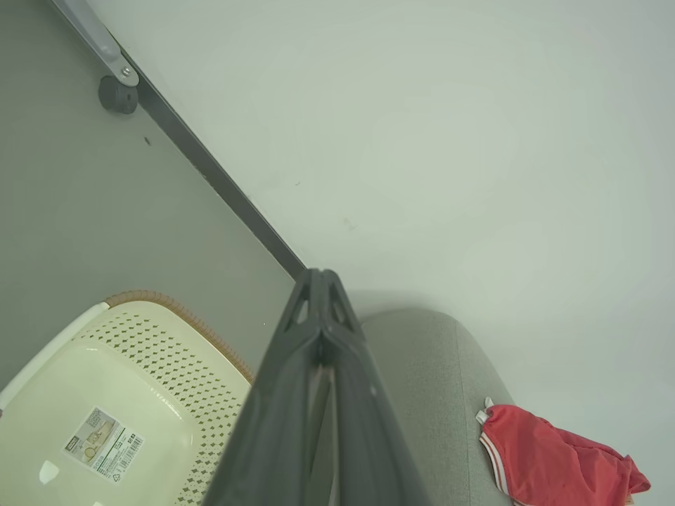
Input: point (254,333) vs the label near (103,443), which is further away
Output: Farther: point (254,333)
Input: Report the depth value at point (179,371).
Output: I'd estimate 45.1 centimetres.
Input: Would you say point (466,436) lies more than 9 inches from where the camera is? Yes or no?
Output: yes
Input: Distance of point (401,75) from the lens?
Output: Point (401,75) sits about 54.3 centimetres away.
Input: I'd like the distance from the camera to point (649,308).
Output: Looks like 71.4 centimetres.
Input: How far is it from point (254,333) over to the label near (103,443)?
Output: Around 32.0 centimetres.
